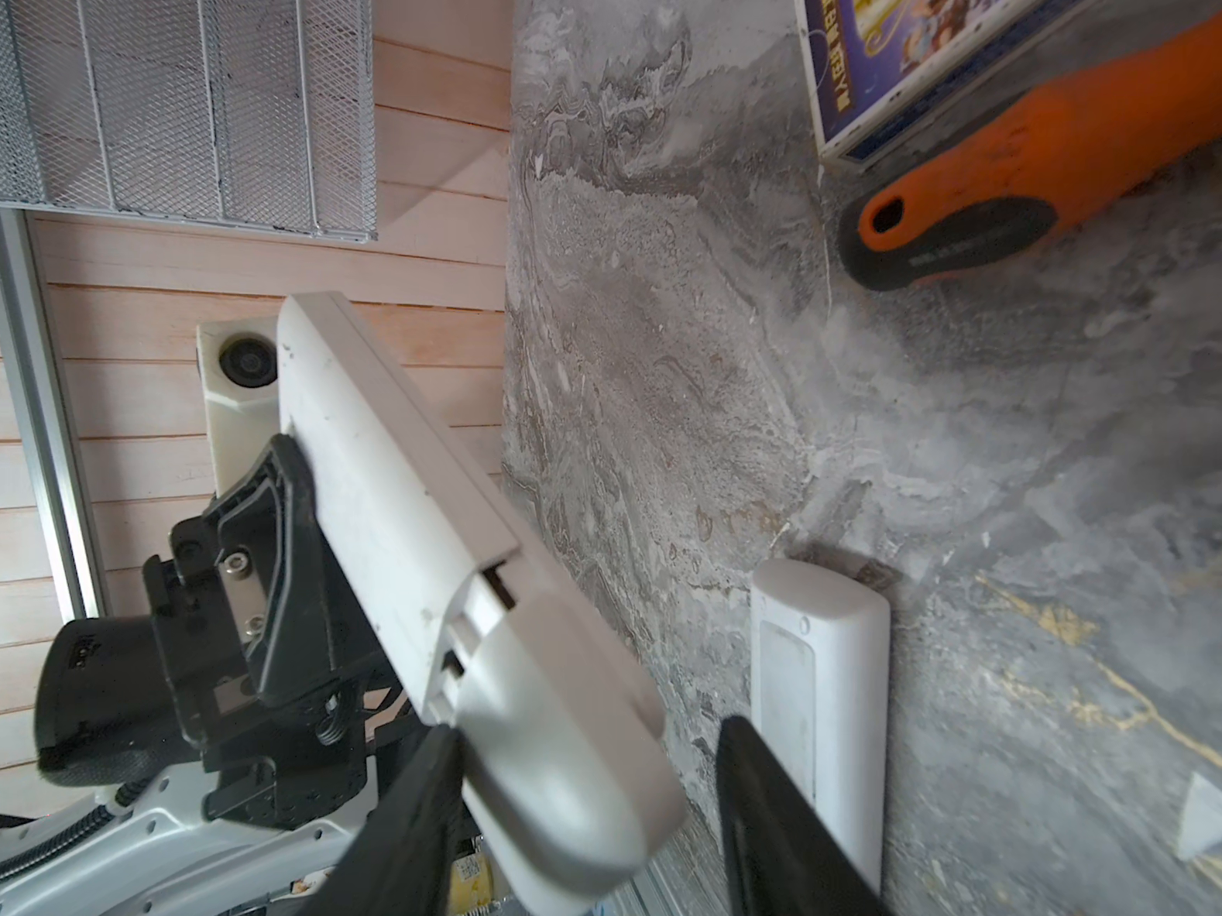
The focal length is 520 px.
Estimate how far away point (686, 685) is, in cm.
27.8
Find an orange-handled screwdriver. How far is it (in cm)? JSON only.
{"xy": [1084, 137], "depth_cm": 9.8}
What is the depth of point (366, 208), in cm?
44.0
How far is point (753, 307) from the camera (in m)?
0.217
